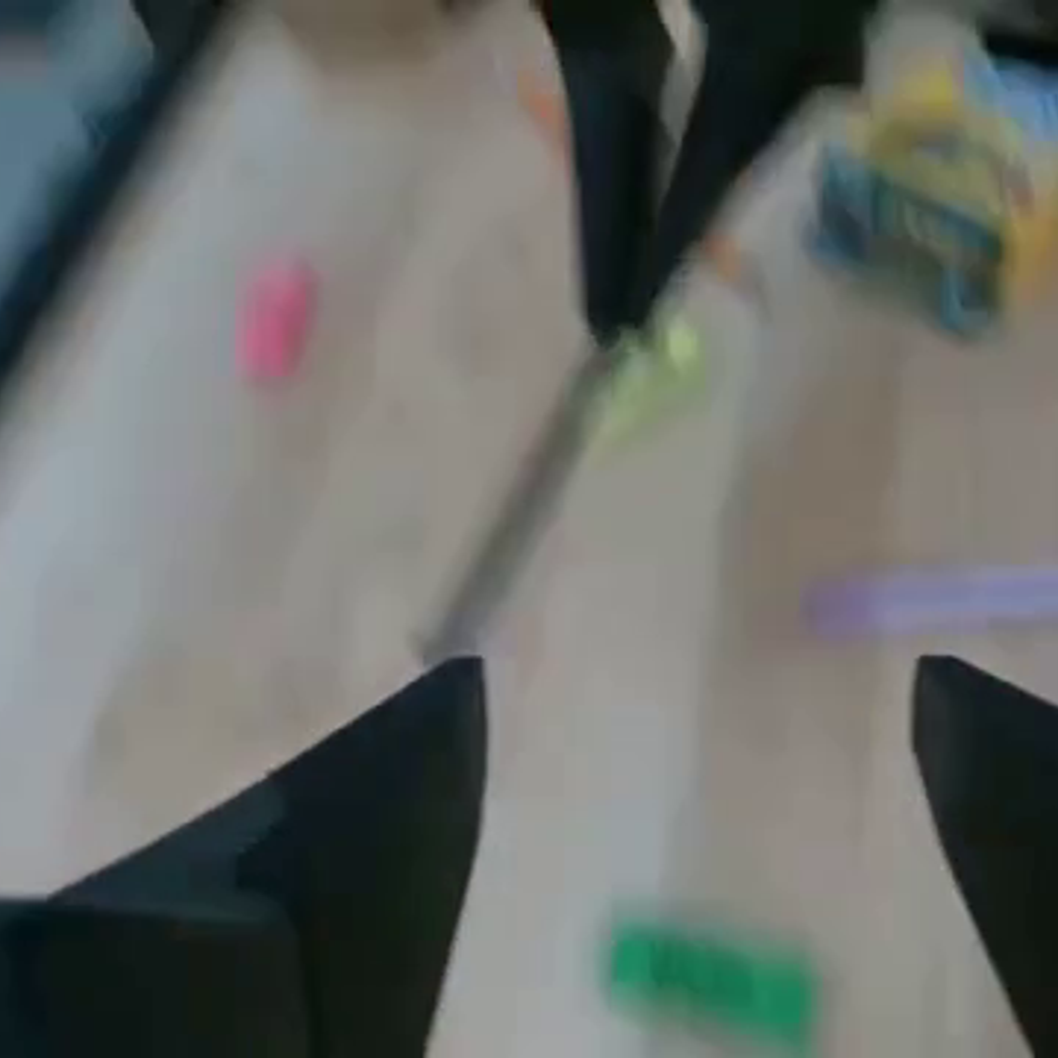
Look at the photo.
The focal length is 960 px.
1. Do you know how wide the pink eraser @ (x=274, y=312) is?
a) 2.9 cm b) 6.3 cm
a)
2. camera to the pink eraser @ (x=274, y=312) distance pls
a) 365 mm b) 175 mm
a)
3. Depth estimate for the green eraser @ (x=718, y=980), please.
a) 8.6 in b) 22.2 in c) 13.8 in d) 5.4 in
a)
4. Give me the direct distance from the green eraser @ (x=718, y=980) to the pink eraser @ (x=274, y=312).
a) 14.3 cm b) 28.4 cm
b)
